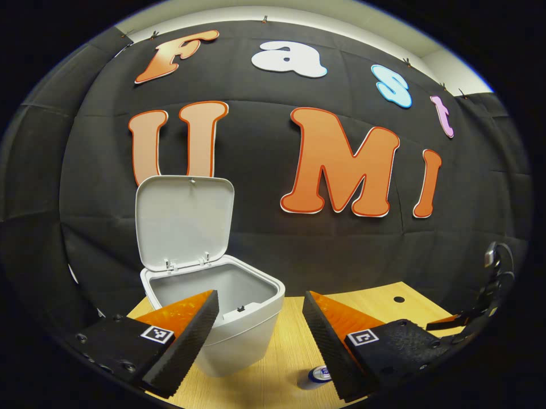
If you measured from the camera, would the spot at pixel 121,225 or the garbage bin located at 230,336 be closer?
A) the garbage bin located at 230,336
B) the spot at pixel 121,225
A)
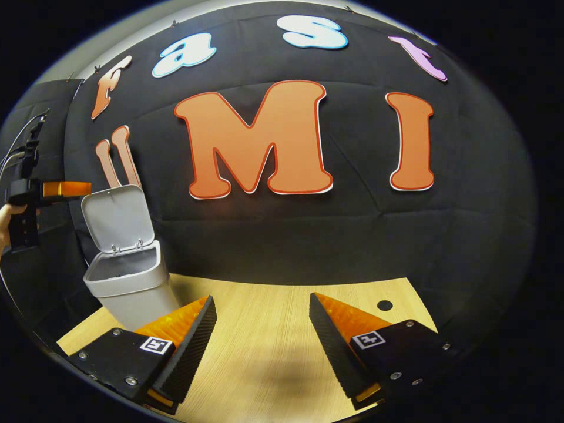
If you measured from the camera, would the grey desktop bin located at 130,288 or the spot at pixel 155,177 be closer?
A) the spot at pixel 155,177
B) the grey desktop bin located at 130,288
B)
